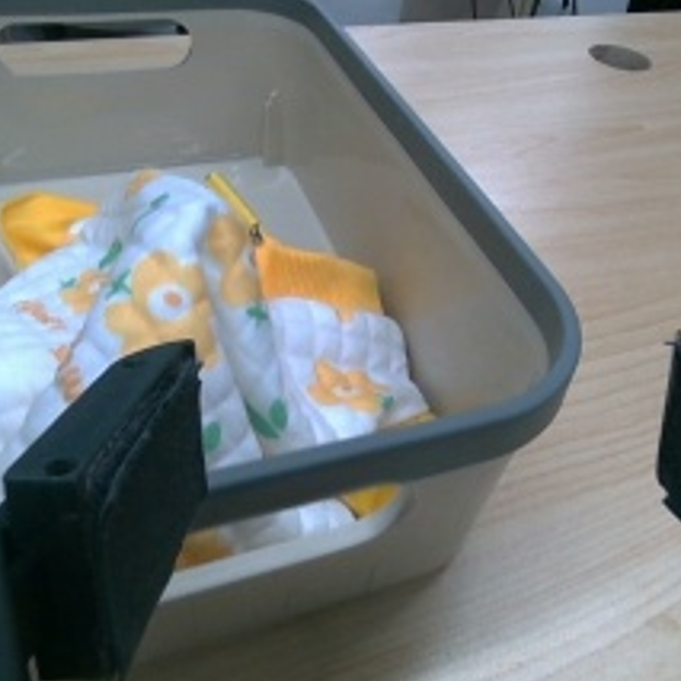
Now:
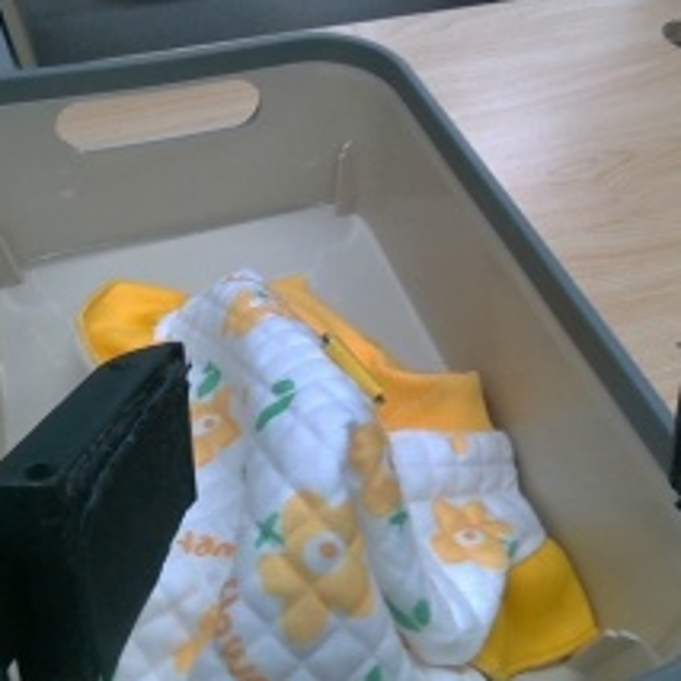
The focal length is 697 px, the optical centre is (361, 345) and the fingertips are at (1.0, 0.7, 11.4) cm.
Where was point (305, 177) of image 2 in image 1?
[234, 124]
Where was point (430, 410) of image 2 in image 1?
[320, 286]
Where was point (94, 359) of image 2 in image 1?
[12, 254]
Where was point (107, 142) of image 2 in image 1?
[43, 69]
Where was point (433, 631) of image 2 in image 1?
[290, 437]
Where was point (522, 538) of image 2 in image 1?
[401, 401]
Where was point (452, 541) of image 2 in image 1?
[329, 392]
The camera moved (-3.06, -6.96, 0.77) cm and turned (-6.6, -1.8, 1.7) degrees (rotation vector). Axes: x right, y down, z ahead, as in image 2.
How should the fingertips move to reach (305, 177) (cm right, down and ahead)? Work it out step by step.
Same point in image 1: (234, 124)
Lens distortion: small
Without the rotation = (234, 124) rotated by (6.6, 1.8, -1.7) degrees = (243, 37)
Shift in y = 37 - 177 = -140 px
Pixels from centre = 37 - 345 = -308 px
Depth = (focal length * move down - pixels from centre * move ahead) / shift = (697 * (-6.96) - (-308) * 0.77) / (-140) = (-4851.12 - (-237.16)) / (-140) = -4613.96 / (-140) = 33.0 cm
Right of the camera = (x - centre x) * depth / focal length = (305 - 361) * 33.0 / 697 = -2.7 cm
Down from the camera = (y - centre y) * depth / focal length = (177 - 345) * 33.0 / 697 = -8.0 cm
From the fingertips = (right, down, depth) - fingertips = (-2.7, -8.0, 33.0) - (1.0, 0.7, 11.4) = (-3.7, -8.7, 21.6) cm
Between the fingers? no
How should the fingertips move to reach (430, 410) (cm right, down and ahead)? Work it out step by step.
Same point in image 1: (320, 286)
Lens distortion: small
Without the rotation = (320, 286) rotated by (6.6, 1.8, -1.7) degrees = (339, 205)
Shift in y = 205 - 410 = -205 px
Pixels from centre = 205 - 345 = -140 px
Depth = (focal length * move down - pixels from centre * move ahead) / shift = (697 * (-6.96) - (-140) * 0.77) / (-205) = (-4851.12 - (-107.8)) / (-205) = -4743.32 / (-205) = 23.1 cm
Right of the camera = (x - centre x) * depth / focal length = (430 - 361) * 23.1 / 697 = 2.3 cm
Down from the camera = (y - centre y) * depth / focal length = (410 - 345) * 23.1 / 697 = 2.2 cm
From the fingertips = (right, down, depth) - fingertips = (2.3, 2.2, 23.1) - (1.0, 0.7, 11.4) = (1.3, 1.5, 11.7) cm
Between the fingers? no
